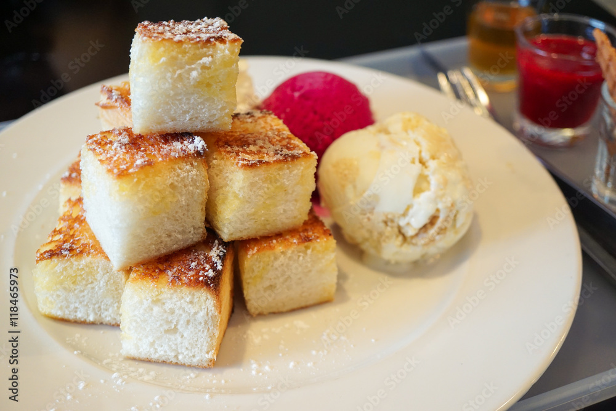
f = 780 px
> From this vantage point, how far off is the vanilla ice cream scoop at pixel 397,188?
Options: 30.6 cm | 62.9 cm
30.6 cm
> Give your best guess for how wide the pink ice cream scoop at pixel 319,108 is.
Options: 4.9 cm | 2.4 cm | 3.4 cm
4.9 cm
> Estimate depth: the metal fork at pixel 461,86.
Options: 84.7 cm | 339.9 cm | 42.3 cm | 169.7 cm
42.3 cm
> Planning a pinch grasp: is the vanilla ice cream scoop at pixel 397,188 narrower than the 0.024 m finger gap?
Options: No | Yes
No
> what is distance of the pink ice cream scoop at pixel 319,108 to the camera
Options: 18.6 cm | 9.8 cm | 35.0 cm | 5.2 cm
35.0 cm
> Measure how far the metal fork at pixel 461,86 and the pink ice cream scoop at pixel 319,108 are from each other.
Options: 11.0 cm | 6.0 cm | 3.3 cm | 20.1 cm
11.0 cm
